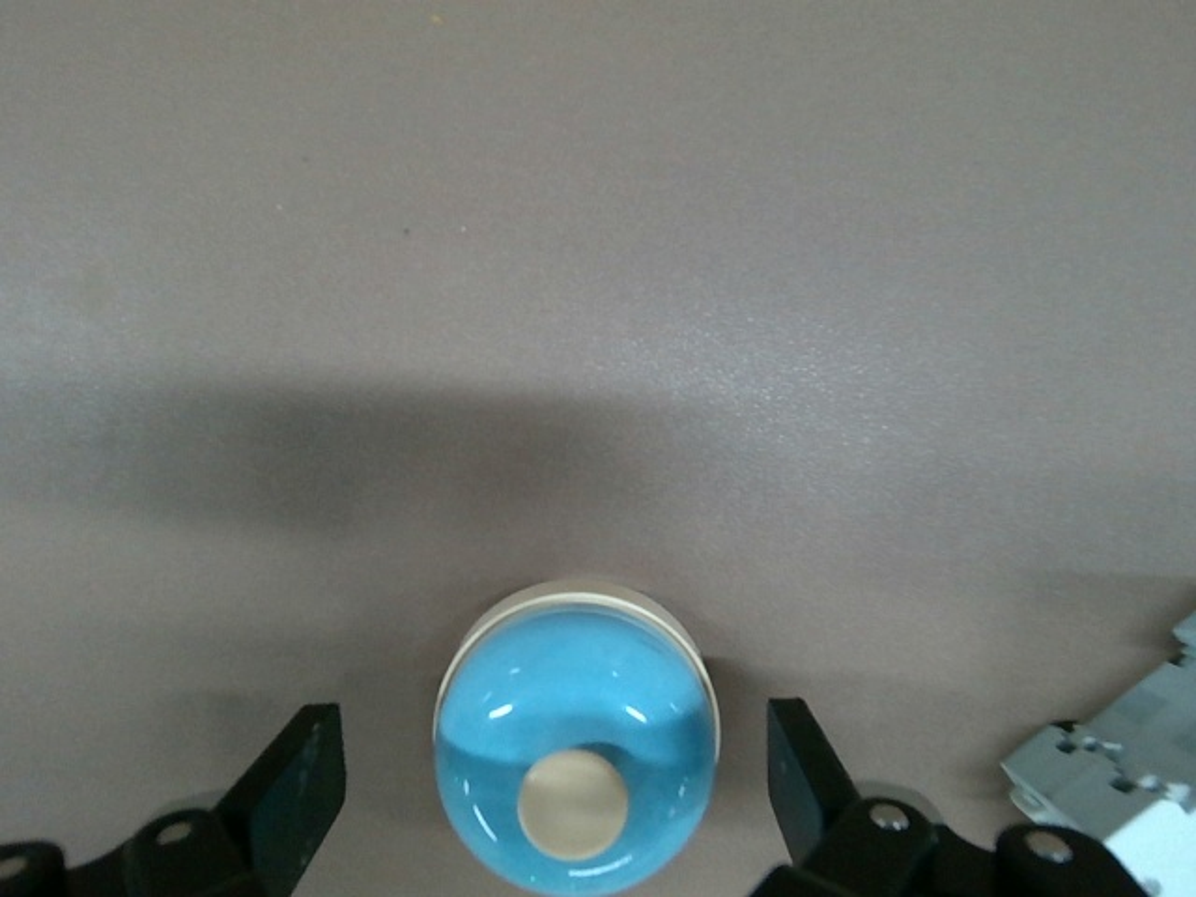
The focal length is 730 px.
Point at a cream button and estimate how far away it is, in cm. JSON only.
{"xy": [576, 761], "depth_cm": 13.0}
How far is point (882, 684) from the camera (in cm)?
17.1
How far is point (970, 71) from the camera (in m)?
0.166
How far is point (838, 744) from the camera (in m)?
0.171
